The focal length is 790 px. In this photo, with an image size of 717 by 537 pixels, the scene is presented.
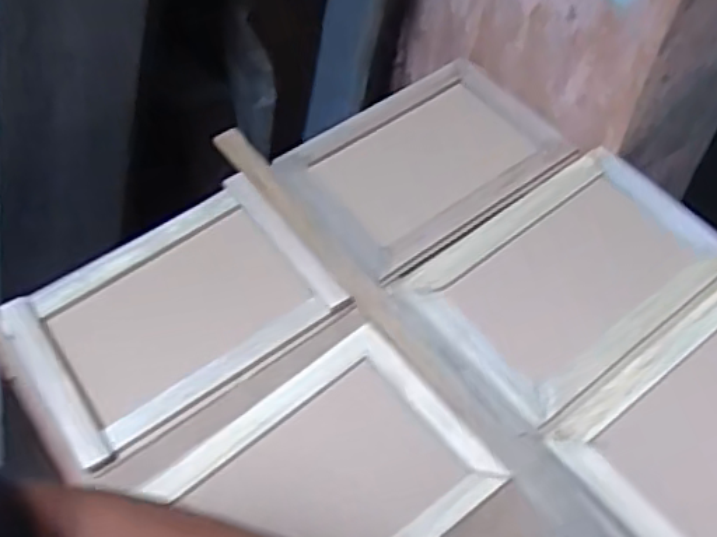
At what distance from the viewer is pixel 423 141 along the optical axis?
972 millimetres

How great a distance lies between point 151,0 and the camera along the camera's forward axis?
99.7 centimetres

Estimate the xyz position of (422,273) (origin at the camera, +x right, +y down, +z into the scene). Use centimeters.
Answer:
(6.6, 0.5, 80.9)

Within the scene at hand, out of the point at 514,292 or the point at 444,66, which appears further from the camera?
the point at 444,66

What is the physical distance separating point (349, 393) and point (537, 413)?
0.178 meters

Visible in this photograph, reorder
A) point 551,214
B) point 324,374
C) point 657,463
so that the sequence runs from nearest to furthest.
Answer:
point 657,463 < point 324,374 < point 551,214

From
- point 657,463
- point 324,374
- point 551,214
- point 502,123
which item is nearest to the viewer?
point 657,463

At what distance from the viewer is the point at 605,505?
0.659 meters

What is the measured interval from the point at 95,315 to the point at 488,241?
1.338ft

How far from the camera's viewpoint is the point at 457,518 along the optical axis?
0.691 metres

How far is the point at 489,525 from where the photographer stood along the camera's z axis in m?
0.689

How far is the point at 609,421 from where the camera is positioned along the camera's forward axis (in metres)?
0.706

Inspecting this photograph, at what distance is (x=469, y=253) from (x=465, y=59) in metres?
0.329

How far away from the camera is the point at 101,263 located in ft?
2.697

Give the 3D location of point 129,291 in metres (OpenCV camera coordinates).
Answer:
(-0.236, 0.024, 0.816)

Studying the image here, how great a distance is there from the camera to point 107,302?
80.6 cm

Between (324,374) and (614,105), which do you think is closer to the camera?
(324,374)

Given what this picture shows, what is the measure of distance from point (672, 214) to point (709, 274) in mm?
83

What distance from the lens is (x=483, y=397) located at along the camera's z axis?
73.2cm

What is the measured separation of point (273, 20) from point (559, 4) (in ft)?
1.395

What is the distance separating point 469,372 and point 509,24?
0.433 m

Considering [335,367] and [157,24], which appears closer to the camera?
[335,367]

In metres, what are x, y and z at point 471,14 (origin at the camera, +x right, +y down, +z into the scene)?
(0.142, -0.320, 0.988)
